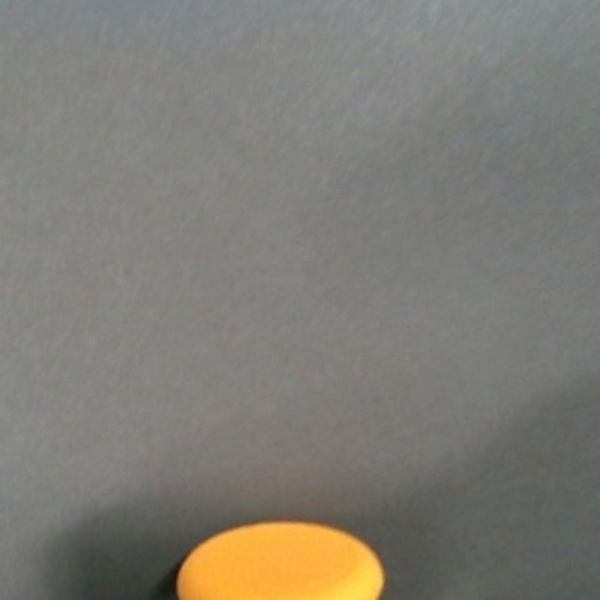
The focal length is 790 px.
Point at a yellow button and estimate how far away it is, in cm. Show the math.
Pixel: (276, 584)
Opposite edges: (177, 584), (382, 584)
Apparent size = 382 - 177 = 205 px
Physical size ≈ 3.9 cm
Distance from the camera = focal length × physical size / apparent size = 790 × 3.9 / 205 = 15.0 cm
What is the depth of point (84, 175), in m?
0.164
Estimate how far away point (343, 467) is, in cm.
16.9
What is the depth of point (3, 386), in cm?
17.0
